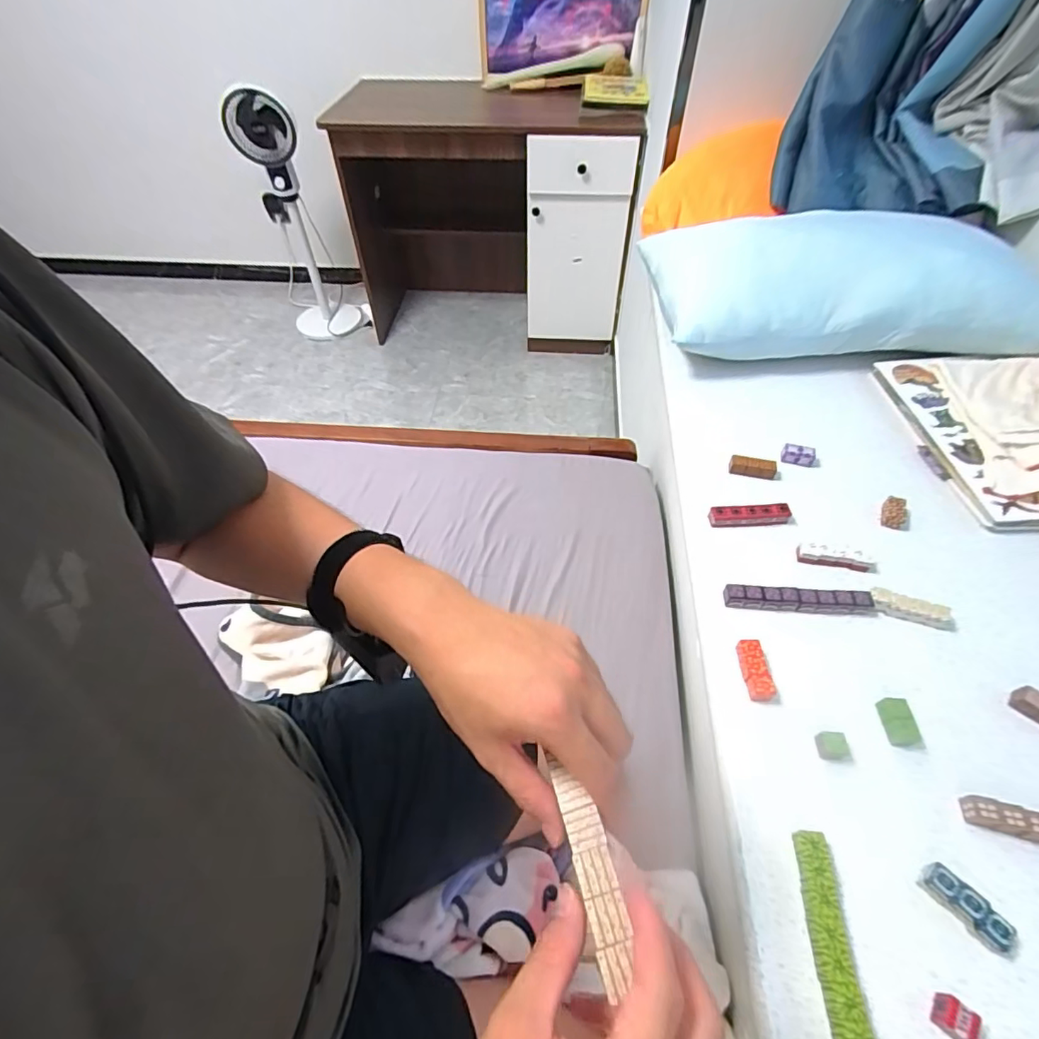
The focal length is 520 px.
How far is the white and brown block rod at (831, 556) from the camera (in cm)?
64.4
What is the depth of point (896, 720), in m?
0.509
